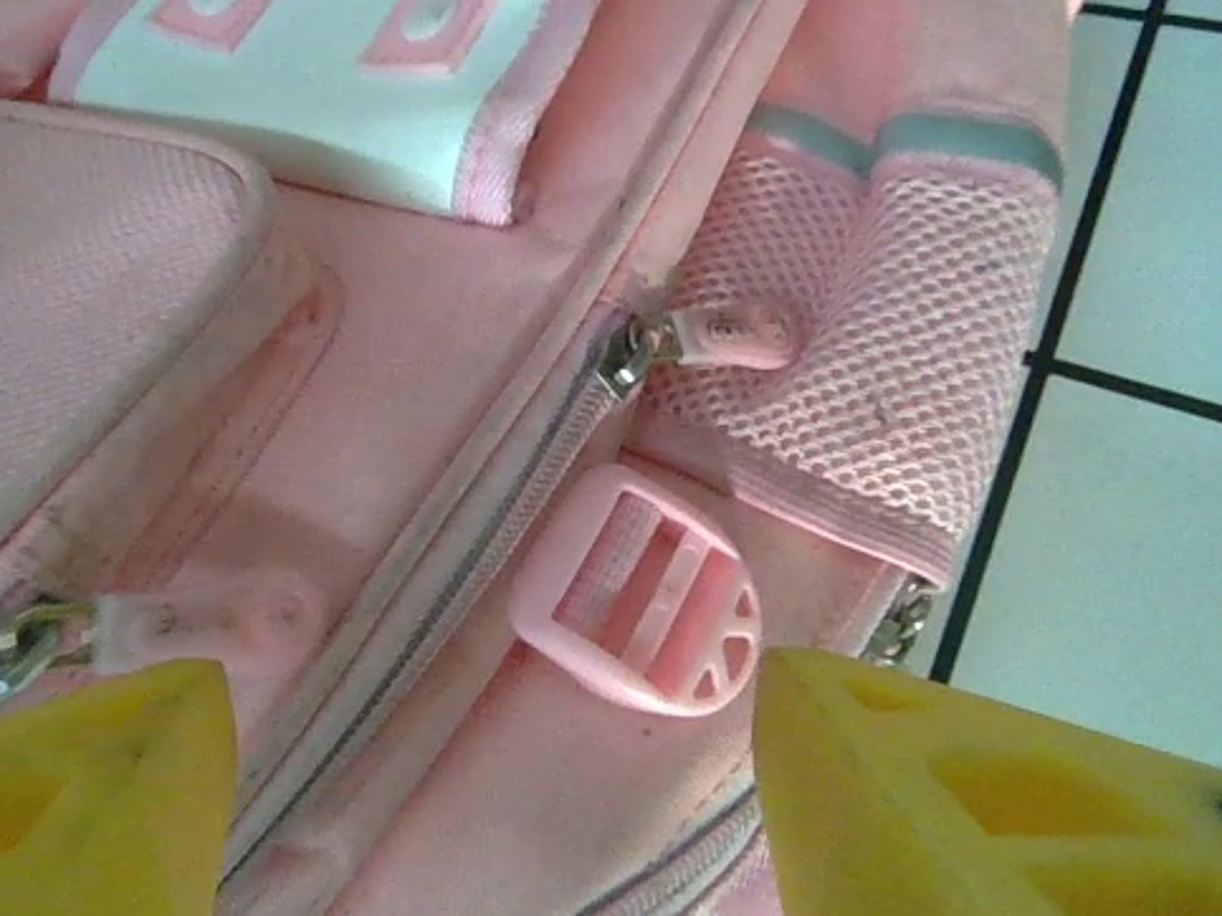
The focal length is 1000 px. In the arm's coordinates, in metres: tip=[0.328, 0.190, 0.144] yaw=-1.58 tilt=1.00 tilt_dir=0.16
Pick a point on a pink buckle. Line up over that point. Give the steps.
Pink buckle: pixel (638, 618)
Where the gripper would land: (617, 788)
Gap right in the picture ≈ 0.007 m
Gap up in the picture ≈ 0.025 m
Picture right, in the arm's axes = (cos(yaw), sin(yaw)) = (cos(-1.58), sin(-1.58)) = (-0.009, -1.000)
Picture up, in the arm's axes = (-sin(yaw), cos(yaw)) = (1.000, -0.009)
Move = gap right * picture right + gap up * picture up = 0.007 * (-0.009, -1.000) + 0.025 * (1.000, -0.009) = (0.025, -0.007) m
Goal = tip + move = (0.328, 0.190) + (0.025, -0.007) = (0.353, 0.183) m
Length of the move = sqrt(0.025^2 + (-0.007)^2) = 0.026 m
Lined up before moving (within 0.02 m)? 0.026 >= 0.02, so no
